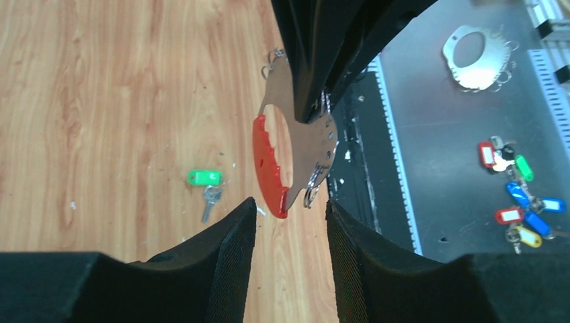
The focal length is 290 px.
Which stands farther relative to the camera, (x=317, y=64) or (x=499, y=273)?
(x=317, y=64)

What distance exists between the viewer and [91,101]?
42.6 centimetres

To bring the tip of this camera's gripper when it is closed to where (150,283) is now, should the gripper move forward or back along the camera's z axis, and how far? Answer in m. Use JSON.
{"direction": "back", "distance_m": 0.103}

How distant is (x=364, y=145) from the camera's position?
47.2 cm

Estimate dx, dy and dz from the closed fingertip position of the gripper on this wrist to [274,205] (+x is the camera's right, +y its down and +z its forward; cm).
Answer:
(-0.9, 0.8, 4.0)

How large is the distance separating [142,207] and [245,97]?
221 millimetres

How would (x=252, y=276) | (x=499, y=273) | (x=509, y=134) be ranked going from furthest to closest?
(x=509, y=134) → (x=252, y=276) → (x=499, y=273)

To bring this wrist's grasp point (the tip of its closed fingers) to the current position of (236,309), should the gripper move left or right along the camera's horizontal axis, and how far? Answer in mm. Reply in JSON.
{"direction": "left", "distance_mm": 18}

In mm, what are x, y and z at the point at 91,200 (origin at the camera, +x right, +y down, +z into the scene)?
(-269, 48, 389)

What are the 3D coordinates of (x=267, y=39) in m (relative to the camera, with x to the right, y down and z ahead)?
(-0.039, -0.217, 0.502)

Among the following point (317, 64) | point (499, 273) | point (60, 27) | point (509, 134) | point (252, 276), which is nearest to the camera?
point (499, 273)

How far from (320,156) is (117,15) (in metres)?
0.500

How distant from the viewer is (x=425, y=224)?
17.70 inches

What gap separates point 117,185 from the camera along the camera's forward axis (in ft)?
1.310

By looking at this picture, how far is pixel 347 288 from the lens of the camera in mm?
91

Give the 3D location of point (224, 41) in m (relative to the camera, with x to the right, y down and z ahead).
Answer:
(-0.111, -0.207, 0.488)

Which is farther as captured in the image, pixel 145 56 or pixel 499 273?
pixel 145 56

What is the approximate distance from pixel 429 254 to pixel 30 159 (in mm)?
585

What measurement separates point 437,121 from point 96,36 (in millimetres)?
583

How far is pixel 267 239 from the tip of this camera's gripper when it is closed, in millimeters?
278

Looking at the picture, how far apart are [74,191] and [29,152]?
0.085 metres

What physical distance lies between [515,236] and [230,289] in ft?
1.779

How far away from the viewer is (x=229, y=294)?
88 millimetres

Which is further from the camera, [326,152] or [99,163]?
[99,163]

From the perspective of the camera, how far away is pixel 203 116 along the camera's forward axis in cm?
44.6

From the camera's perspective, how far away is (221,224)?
0.106 m

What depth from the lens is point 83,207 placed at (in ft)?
1.263
